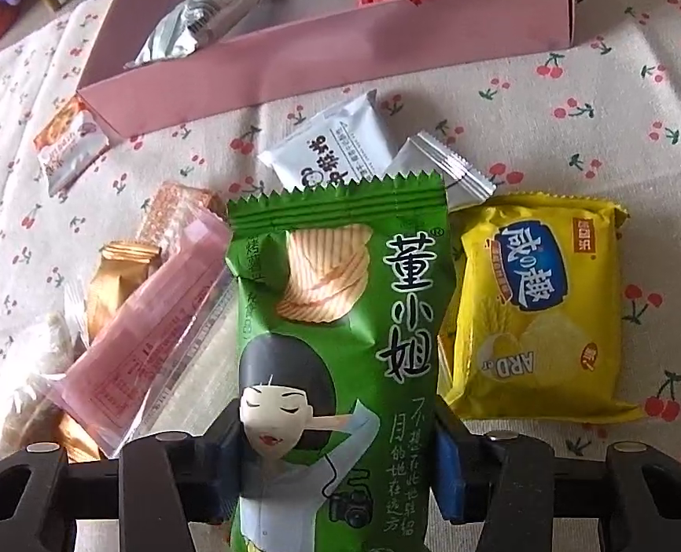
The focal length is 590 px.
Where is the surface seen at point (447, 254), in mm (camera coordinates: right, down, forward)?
(22, -4, 117)

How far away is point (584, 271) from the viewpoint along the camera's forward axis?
18.0 centimetres

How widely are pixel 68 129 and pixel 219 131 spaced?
0.375ft

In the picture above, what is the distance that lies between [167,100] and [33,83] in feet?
0.658

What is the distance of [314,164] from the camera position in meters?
0.243

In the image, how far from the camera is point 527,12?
0.756 feet

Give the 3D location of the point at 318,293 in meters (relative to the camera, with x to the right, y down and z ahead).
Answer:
(-0.004, 0.003, 0.119)

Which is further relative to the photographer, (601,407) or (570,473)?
(601,407)

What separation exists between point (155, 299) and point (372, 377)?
121mm

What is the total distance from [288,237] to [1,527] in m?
0.082

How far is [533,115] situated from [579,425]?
0.435 ft

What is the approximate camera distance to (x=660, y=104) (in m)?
0.216

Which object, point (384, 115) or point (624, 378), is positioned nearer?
point (624, 378)

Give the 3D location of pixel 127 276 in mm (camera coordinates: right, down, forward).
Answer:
(-90, 0, 238)

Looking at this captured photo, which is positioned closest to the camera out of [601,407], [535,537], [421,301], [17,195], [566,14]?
[535,537]

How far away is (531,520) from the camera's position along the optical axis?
0.069 m

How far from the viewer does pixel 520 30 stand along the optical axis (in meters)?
0.239

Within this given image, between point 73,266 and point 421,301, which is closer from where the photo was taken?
point 421,301

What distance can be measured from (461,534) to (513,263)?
9.0 centimetres

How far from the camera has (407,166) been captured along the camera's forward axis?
214 millimetres

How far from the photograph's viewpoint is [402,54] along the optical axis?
258 millimetres

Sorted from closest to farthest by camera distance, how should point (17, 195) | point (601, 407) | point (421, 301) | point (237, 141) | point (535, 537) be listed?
point (535, 537) → point (421, 301) → point (601, 407) → point (237, 141) → point (17, 195)

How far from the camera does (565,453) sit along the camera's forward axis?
0.175 metres
